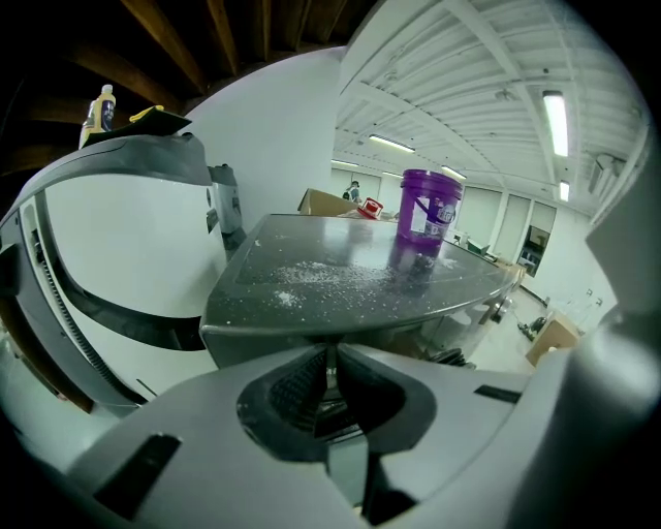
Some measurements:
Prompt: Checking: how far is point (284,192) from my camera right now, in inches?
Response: It's 54.1 in away.

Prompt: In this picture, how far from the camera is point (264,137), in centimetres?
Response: 109.8 cm or so.

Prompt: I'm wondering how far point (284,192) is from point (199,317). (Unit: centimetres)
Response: They're about 136.3 cm apart.

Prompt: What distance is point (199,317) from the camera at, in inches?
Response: Point (199,317) sits about 11.4 in away.

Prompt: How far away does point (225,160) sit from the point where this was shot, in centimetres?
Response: Estimated at 103.3 cm.

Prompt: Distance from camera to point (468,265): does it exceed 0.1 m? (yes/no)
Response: yes

